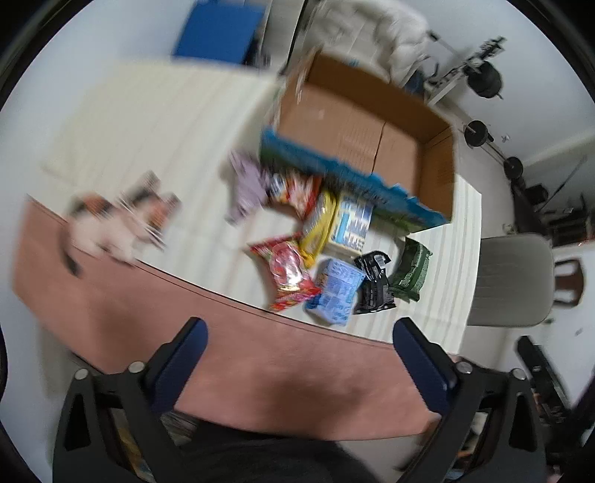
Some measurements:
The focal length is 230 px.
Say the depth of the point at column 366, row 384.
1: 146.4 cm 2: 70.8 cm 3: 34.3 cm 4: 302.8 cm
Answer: 3
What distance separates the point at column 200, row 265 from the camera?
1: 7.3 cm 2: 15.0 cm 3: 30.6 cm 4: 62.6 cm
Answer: 3
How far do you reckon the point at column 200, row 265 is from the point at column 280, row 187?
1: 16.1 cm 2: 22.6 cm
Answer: 1
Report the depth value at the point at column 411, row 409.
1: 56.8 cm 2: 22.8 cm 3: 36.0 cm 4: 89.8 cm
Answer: 3
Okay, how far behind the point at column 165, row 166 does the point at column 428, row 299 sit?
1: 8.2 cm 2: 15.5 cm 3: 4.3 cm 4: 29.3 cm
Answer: 1
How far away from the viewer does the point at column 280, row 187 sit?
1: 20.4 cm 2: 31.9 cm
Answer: 2
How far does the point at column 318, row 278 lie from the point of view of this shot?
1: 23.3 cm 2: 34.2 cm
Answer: 2
